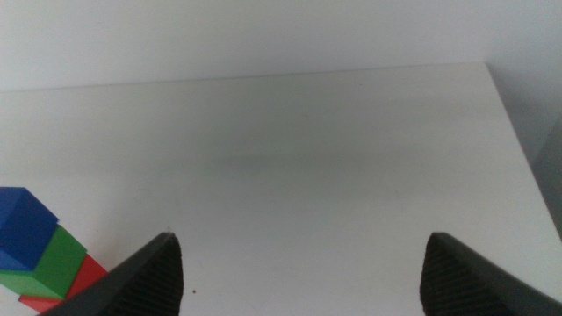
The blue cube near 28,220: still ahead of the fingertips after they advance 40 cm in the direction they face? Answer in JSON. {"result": false}
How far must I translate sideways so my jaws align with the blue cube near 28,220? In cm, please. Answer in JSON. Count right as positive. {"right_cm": -22}
